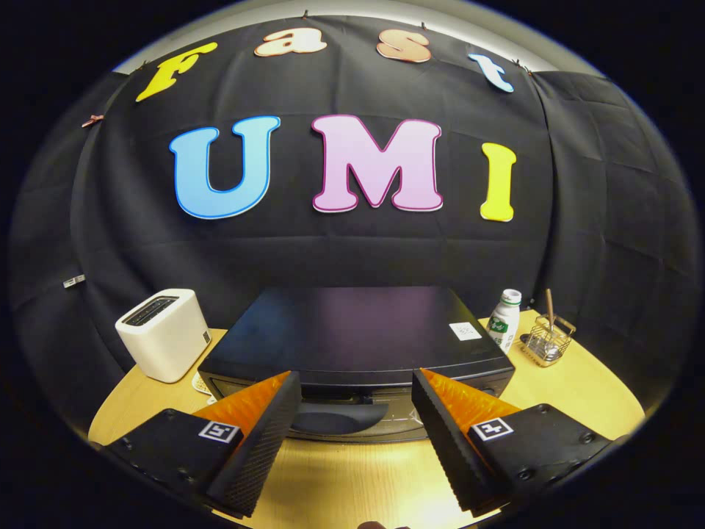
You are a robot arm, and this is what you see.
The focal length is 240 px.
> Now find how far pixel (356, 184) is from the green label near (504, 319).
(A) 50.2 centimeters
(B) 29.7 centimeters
A
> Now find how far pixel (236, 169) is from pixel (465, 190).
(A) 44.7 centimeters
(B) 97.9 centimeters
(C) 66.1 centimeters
C
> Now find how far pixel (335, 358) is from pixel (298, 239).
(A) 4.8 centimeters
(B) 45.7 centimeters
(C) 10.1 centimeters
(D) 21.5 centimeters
B
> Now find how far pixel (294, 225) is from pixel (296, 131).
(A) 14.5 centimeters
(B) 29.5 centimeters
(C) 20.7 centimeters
B
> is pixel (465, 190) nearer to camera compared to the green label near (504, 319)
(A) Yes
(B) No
B
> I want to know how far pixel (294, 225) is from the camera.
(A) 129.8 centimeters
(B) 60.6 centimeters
B
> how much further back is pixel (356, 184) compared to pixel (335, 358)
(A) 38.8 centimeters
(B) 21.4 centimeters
A
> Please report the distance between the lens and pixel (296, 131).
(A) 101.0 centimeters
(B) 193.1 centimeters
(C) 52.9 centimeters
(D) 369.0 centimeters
C
